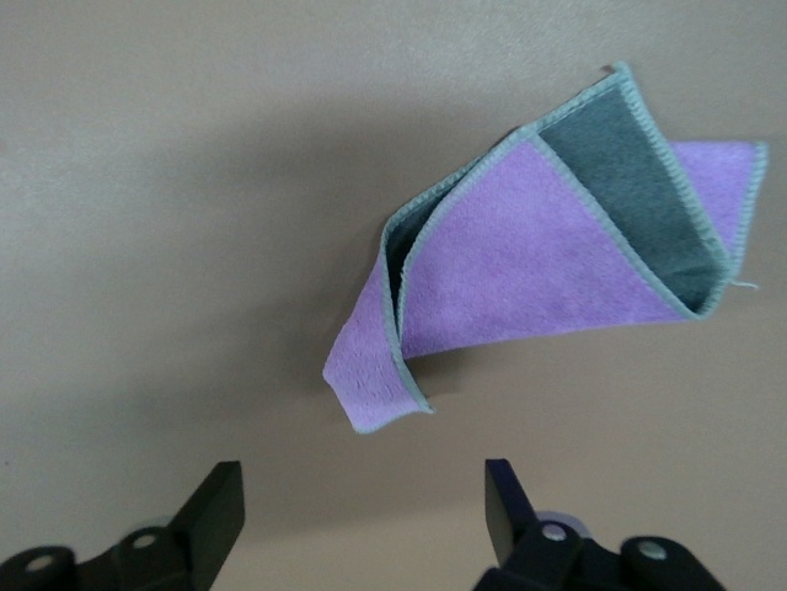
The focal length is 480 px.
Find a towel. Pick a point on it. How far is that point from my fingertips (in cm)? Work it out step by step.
Where the fingertips would meet: at (365, 470), depth ≈ 16.4 cm
Towel: at (588, 222), depth ≈ 21.8 cm
Ahead = object depth - fingertip depth = 21.8 - 16.4 = 5.4 cm
Right of the fingertips ≈ 9.9 cm
Down from the fingertips ≈ -9.4 cm
Distance = sqrt(ahead^2 + right^2 + down^2) = sqrt(5.4^2 + 9.9^2 + (-9.4)^2) = 14.7 cm
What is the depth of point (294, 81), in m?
0.212
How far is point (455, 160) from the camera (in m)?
0.222
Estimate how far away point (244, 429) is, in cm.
28.7
